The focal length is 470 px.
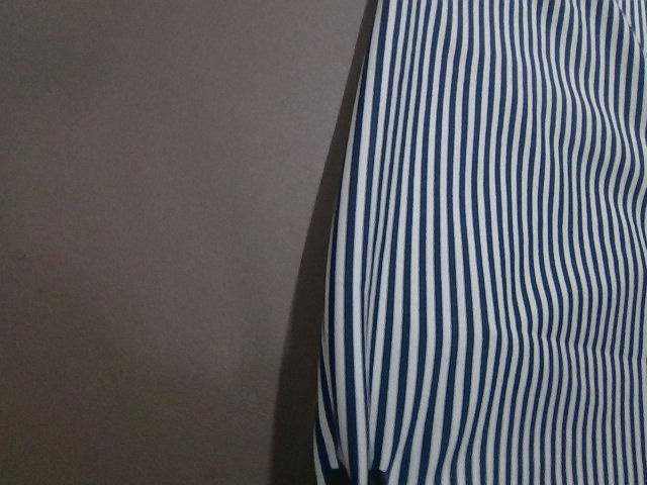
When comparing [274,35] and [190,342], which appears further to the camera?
[274,35]

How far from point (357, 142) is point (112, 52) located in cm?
9.4

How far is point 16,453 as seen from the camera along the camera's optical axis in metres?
0.13

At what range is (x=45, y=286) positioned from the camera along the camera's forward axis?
145mm

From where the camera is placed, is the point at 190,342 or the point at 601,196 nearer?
the point at 190,342

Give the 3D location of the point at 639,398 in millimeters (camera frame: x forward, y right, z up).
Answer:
(233, 157, -76)

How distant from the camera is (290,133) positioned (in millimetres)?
186

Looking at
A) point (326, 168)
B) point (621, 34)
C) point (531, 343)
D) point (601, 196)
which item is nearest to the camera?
point (326, 168)

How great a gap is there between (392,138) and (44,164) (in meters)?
0.13

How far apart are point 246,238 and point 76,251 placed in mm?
55

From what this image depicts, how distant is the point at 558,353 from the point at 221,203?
167 mm

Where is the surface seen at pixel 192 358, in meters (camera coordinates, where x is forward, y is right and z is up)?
(0.156, -0.043, -0.037)

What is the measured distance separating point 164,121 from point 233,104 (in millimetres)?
27

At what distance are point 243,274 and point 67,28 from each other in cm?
10.6

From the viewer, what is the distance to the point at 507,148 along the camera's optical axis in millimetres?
228

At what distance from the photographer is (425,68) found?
8.47 inches

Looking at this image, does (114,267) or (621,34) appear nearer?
(114,267)

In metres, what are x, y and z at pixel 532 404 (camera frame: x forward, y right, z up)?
(0.209, 0.093, -0.071)

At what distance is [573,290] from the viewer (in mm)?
228

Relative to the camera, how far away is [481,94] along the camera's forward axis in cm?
22.7

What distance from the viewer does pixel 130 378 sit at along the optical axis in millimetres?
148

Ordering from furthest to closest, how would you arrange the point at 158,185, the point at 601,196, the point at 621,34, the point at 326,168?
the point at 621,34
the point at 601,196
the point at 326,168
the point at 158,185

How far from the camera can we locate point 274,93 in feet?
0.61
